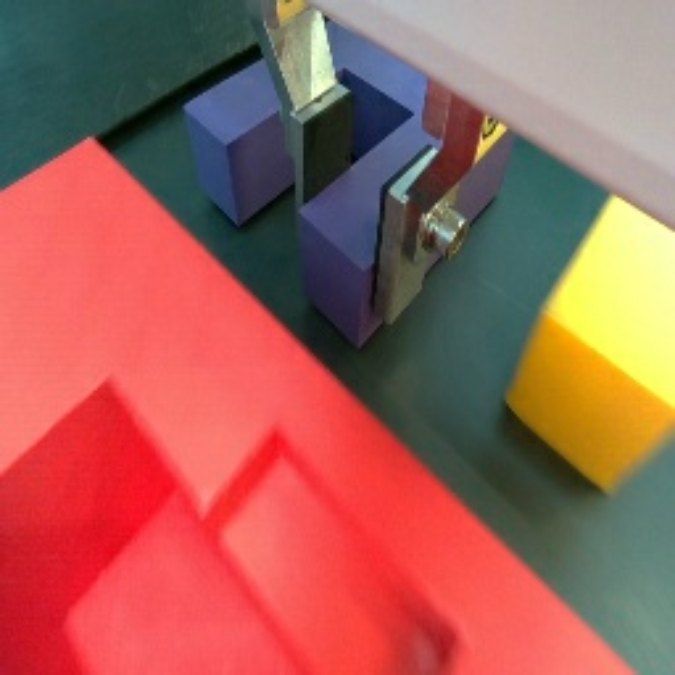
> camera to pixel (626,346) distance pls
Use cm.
10.7
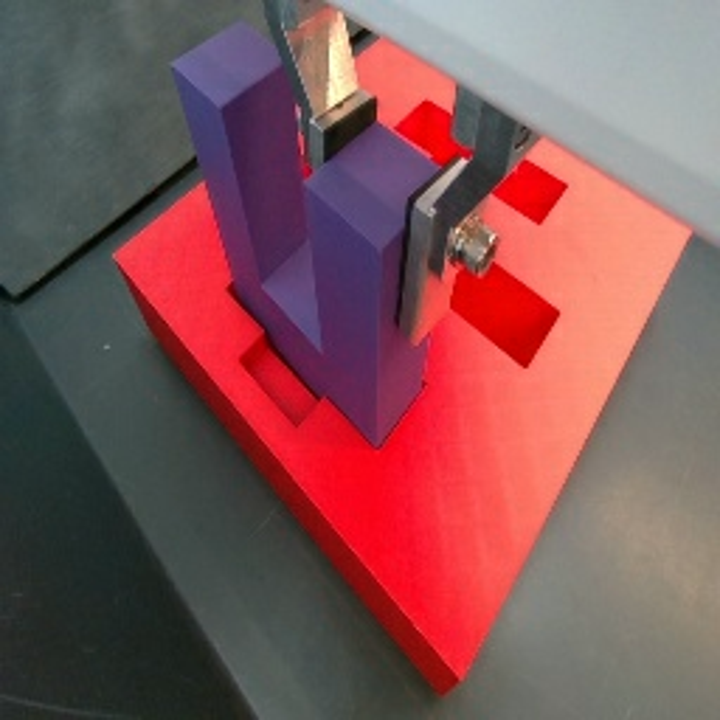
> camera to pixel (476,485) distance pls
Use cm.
17.6
